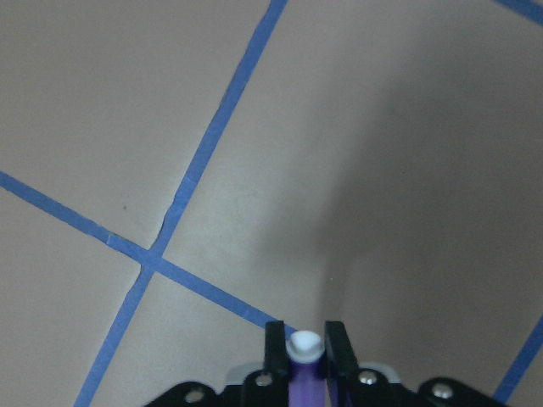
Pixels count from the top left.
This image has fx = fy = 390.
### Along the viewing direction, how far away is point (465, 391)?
10.4 cm

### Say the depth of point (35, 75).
25.5 cm

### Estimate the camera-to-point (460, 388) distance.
10.5 cm

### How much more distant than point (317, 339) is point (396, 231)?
10.5 cm

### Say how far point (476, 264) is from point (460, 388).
16.1 cm

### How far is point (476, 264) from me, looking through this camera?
24.6 cm

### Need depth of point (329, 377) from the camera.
11.4 cm

